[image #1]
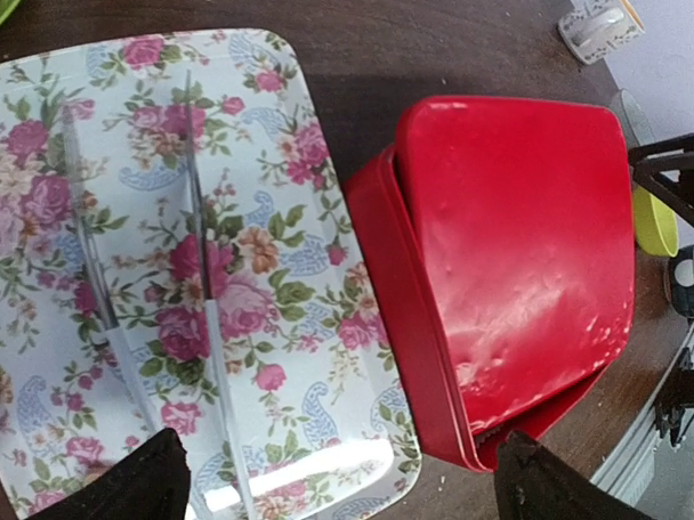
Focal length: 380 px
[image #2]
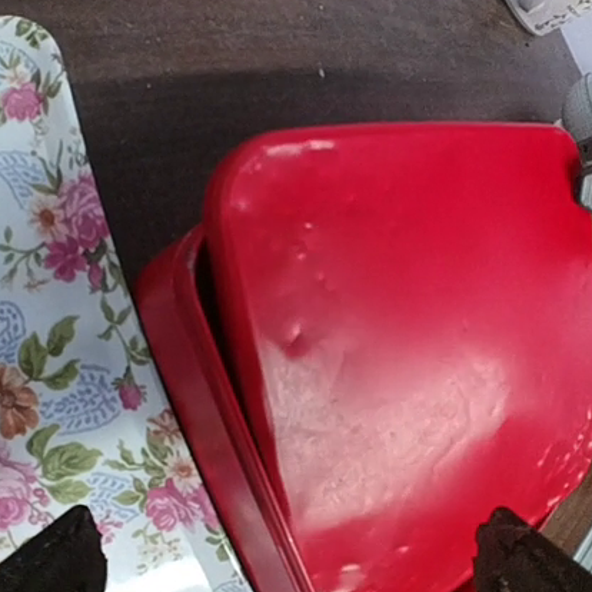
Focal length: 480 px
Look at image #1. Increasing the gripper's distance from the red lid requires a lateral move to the left.
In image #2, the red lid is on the right.
